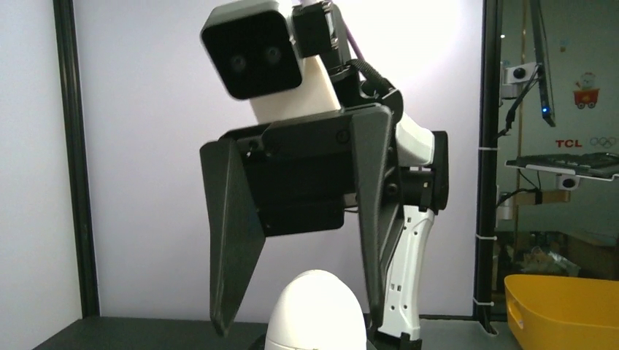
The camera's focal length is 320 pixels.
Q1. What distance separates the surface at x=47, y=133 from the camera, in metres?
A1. 0.741 metres.

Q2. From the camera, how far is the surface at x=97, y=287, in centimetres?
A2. 85.9 centimetres.

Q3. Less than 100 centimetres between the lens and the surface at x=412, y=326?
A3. Yes.

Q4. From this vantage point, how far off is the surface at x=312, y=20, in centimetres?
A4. 14.9 centimetres.

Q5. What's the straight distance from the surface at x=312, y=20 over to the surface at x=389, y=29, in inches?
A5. 26.1 inches.

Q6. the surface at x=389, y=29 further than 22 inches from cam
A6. Yes.

